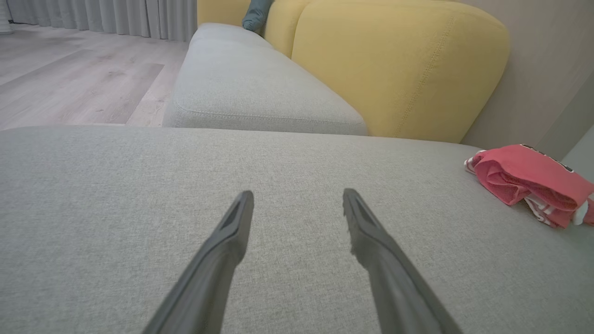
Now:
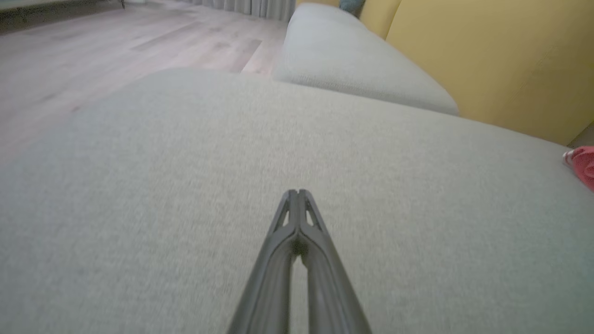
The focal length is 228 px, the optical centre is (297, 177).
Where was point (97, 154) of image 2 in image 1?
out of view
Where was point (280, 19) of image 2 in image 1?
[184, 41]
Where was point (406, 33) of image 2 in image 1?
[308, 50]
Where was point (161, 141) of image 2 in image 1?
out of view
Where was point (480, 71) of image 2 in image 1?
[377, 84]
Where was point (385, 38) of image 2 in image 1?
[290, 56]
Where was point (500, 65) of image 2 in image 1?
[393, 78]
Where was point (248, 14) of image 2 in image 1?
[147, 36]
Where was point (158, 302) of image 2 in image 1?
out of view
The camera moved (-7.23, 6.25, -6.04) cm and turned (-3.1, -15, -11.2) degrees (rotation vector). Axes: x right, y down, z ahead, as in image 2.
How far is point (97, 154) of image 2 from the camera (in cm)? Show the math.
In image 1: out of view, so can't triangulate
Estimated depth ≈ 21.3 cm
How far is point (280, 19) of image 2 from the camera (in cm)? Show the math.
In image 1: (184, 41)
Lens distortion: small
With the camera's turn undone = (184, 41) rotated by (3.1, 15, 11.2) degrees = (276, 22)
Parallax in x = 276 − 280 = -4 px, too small to triangulate
Estimated depth ≈ 322.0 cm
